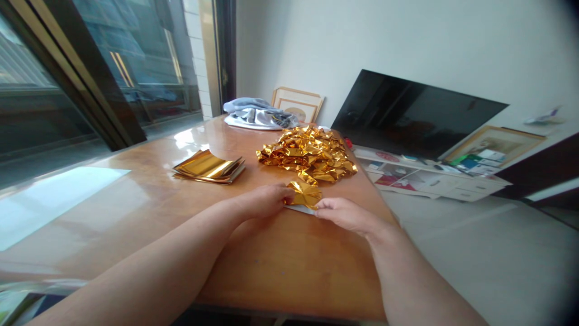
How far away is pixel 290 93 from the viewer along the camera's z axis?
1.368 metres

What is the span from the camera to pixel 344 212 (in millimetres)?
256

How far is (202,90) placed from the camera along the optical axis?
1202mm

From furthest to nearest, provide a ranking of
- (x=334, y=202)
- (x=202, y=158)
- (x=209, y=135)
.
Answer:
(x=209, y=135)
(x=202, y=158)
(x=334, y=202)

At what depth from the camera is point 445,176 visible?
1.596 m

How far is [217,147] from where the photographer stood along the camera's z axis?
1644mm

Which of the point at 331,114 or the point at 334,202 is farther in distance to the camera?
the point at 331,114

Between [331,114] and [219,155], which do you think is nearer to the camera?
[331,114]

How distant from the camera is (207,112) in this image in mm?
1348

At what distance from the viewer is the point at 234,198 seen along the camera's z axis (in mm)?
243

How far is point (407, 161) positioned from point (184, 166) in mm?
1863

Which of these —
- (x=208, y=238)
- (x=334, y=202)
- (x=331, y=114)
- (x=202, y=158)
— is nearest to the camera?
(x=208, y=238)

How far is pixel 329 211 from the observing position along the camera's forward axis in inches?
10.87

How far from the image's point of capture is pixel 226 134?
1421 mm

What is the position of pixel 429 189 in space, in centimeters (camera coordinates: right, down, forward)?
(166.8, 36.1, 174.5)

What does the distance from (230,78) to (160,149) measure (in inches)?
42.78

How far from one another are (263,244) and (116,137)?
0.844 m

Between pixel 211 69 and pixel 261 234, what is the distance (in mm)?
1424

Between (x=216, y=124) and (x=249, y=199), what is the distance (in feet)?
4.754

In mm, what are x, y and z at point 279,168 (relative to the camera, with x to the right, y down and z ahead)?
(-40, 4, 501)

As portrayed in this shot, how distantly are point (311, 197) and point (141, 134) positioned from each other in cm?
83.1

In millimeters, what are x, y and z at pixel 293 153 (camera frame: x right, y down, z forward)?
(9, -59, 466)
